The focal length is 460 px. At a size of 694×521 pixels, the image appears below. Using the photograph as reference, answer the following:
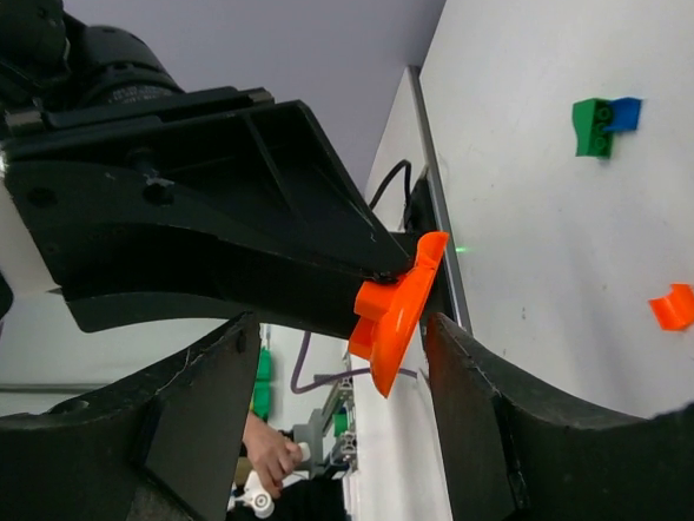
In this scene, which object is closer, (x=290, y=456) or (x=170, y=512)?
(x=170, y=512)

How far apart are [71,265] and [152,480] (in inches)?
4.89

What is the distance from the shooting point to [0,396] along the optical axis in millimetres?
2245

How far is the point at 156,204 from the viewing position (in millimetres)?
143

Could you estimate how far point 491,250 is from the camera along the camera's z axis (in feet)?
1.28

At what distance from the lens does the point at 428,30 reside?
602 mm

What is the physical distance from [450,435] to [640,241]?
7.33 inches

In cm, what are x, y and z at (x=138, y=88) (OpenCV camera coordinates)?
(-8.5, -6.9, 18.8)

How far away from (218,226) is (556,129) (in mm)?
257

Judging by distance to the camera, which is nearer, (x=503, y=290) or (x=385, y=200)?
(x=503, y=290)

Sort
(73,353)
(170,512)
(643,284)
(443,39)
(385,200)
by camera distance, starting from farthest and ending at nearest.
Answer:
(73,353)
(385,200)
(443,39)
(643,284)
(170,512)

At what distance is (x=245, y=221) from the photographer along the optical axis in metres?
0.14

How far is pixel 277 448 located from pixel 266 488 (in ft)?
0.24

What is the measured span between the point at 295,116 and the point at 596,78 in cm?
20.3

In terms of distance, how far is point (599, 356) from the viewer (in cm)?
25.5

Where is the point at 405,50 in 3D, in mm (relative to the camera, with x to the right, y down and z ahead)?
(80, -286, 626)

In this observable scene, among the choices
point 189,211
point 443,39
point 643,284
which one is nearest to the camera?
point 189,211

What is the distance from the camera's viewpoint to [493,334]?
1.241 feet

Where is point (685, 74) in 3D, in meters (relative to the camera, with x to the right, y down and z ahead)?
(0.158, -0.087, 0.211)

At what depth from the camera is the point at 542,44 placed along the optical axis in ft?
1.08

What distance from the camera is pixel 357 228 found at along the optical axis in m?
0.15

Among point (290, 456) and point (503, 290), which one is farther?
point (290, 456)

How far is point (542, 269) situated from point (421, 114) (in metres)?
0.34
